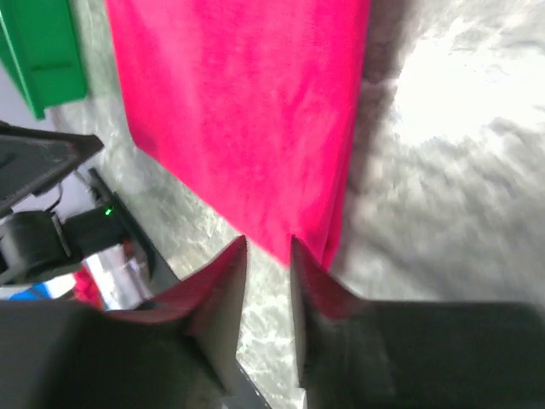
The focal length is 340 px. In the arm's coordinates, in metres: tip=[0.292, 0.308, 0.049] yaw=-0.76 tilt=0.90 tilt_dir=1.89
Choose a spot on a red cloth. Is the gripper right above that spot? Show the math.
Red cloth: at (239, 89)
Where the gripper would land: (302, 226)
Gap right in the image ≈ -0.044 m
Gap up in the image ≈ 0.058 m
Image right, in the arm's axes = (cos(yaw), sin(yaw)) = (cos(-0.76), sin(-0.76)) = (0.725, -0.689)
Image up, in the arm's axes = (-sin(yaw), cos(yaw)) = (0.689, 0.725)
Move = gap right × image right + gap up × image up = -0.044 × (0.725, -0.689) + 0.058 × (0.689, 0.725) = (0.008, 0.072) m
Goal = tip + move = (0.292, 0.308) + (0.008, 0.072) = (0.300, 0.380) m
Distance to move = √(0.008² + 0.072²) = 0.072 m
Lined up (within 0.02 m)? 0.072 ≥ 0.02, so no
